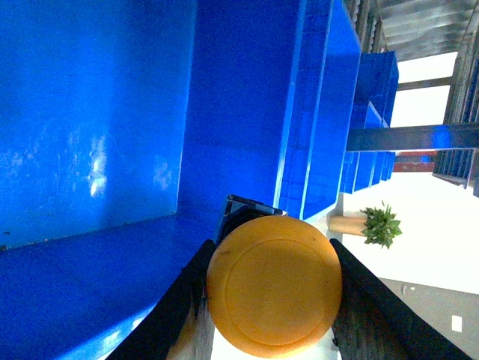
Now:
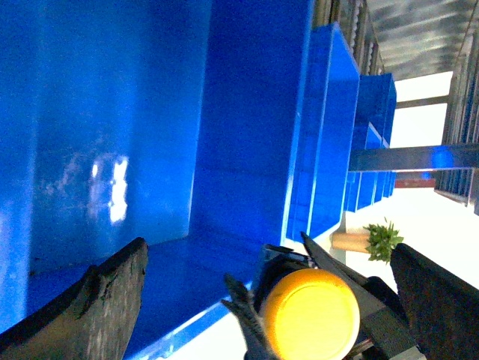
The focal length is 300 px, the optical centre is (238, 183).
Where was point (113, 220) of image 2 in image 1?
[93, 194]
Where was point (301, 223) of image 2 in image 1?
[295, 202]
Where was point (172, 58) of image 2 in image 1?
[157, 21]
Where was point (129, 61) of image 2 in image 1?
[108, 21]
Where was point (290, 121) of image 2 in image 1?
[283, 92]
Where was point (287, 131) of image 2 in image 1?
[281, 102]
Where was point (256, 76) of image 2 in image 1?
[248, 43]
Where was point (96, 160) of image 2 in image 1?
[71, 129]
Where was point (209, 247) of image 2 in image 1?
[197, 224]
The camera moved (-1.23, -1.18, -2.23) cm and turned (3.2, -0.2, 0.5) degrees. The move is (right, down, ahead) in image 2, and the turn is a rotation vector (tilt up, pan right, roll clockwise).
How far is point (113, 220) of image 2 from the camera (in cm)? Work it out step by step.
Match in image 1: (93, 194)
Lens distortion: small
With the camera's turn undone = (93, 194) rotated by (-3.2, 0.2, -0.5) degrees = (94, 212)
Parallax in x = 94 − 113 = -19 px
Pixels from centre = 94 − 238 = -144 px
Depth = (focal length × move right − pixels from centre × move ahead) ÷ parallax = (300 × (-1.23) − (-144) × (-2.23)) ÷ (-19) = (-369 − 321.12) ÷ (-19) = -690.12 ÷ (-19) = 36.3 cm
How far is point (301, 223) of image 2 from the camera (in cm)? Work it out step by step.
Match in image 1: (295, 202)
Lens distortion: small
With the camera's turn undone = (295, 202) rotated by (-3.2, 0.2, -0.5) degrees = (297, 218)
Parallax in y = 218 − 223 = -5 px, too small to triangulate
Estimated depth ≈ 58.5 cm
